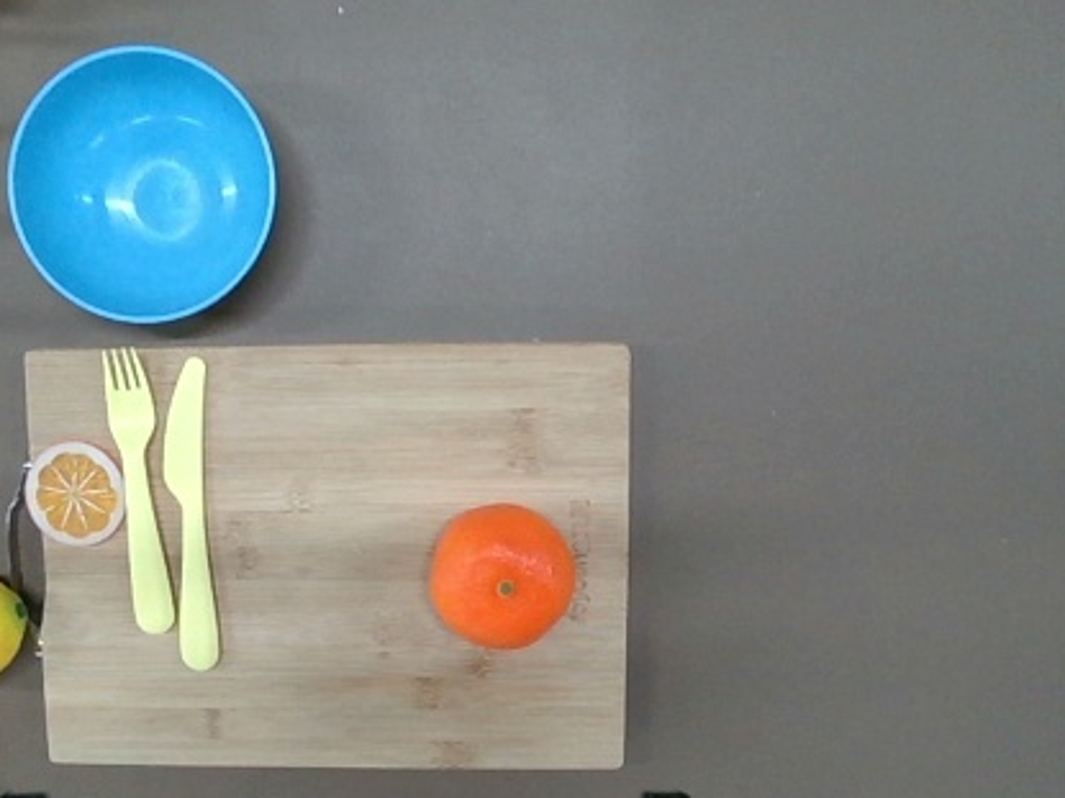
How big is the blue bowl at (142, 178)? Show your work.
Real size ≈ 13.4 cm
Opposite edges: (142, 47), (142, 322)
Size in the image = 322 − 47 = 275 px
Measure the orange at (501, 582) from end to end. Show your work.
Real size ≈ 7.3 cm
Opposite edges: (501, 504), (501, 647)
Size in the image = 647 − 504 = 143 px
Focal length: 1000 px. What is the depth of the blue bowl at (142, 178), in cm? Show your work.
Distance = focal length × real size ÷ size in the image = 1000 × 13.4 ÷ 275 = 48.7 cm
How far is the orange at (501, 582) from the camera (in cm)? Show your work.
Distance = focal length × real size ÷ size in the image = 1000 × 7.3 ÷ 143 = 51.0 cm
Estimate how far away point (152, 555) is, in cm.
54.7
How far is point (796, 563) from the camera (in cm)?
55.1
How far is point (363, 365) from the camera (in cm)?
53.7
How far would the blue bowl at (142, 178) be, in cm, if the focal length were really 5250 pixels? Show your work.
Distance = focal length × real size ÷ size in the image = 5250 × 13.4 ÷ 275 = 255.8 cm
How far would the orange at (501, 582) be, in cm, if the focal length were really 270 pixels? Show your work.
Distance = focal length × real size ÷ size in the image = 270 × 7.3 ÷ 143 = 13.8 cm
